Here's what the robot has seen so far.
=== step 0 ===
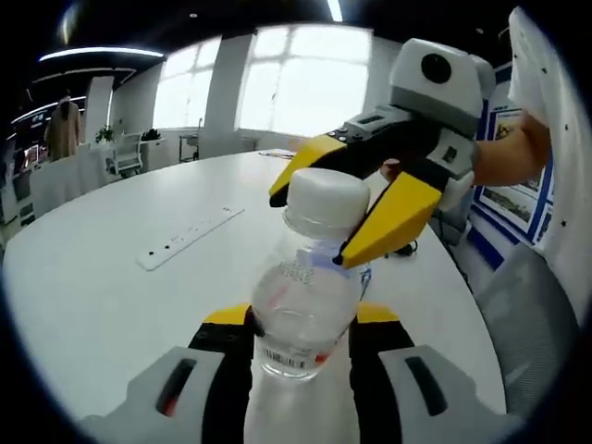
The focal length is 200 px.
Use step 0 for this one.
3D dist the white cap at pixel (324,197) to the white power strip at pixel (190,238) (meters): 0.337
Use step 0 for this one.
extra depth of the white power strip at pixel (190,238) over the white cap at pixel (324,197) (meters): 0.254
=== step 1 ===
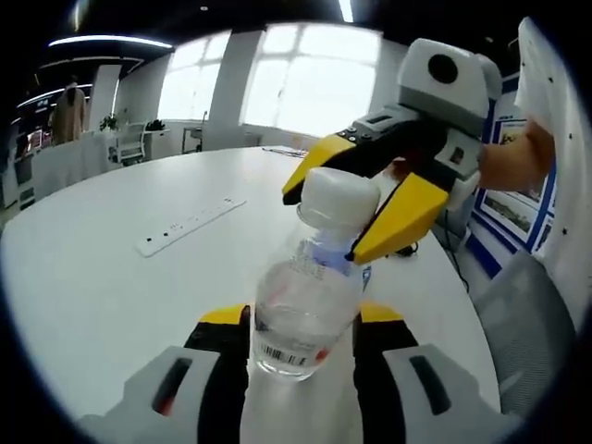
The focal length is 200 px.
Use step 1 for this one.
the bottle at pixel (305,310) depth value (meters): 0.080
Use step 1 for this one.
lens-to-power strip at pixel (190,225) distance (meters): 0.323
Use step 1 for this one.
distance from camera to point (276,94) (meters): 2.309
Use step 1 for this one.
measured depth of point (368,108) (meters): 2.010
